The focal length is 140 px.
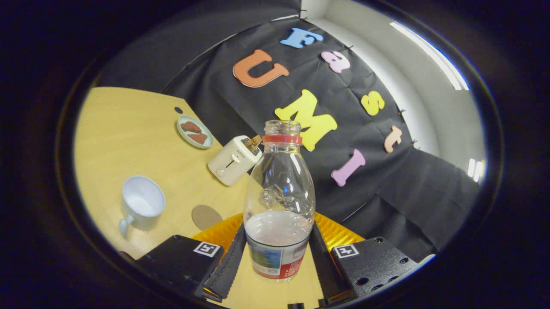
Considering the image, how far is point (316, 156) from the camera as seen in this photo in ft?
2.866

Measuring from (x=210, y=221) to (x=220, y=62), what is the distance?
3.277ft

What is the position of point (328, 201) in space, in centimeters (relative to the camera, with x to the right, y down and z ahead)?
(37.4, 35.8, 96.7)

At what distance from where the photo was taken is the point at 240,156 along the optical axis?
459 mm

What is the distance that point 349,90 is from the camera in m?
0.806

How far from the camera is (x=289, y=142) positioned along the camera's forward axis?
10.1 cm

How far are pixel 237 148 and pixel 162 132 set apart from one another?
1.007 ft

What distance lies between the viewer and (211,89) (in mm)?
691

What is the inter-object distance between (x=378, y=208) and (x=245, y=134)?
1177 mm

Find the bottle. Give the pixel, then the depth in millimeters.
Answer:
[279, 205], 94 millimeters

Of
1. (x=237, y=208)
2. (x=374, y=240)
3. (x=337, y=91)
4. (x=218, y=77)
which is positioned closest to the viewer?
(x=374, y=240)

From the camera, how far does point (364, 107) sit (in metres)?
0.850

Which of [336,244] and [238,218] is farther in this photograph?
[238,218]

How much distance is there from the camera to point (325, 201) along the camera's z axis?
0.962m

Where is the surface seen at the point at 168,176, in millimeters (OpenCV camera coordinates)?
(-309, 53, 304)

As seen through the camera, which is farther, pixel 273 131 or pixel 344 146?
pixel 344 146

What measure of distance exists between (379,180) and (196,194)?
130.6cm

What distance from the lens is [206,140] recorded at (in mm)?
584
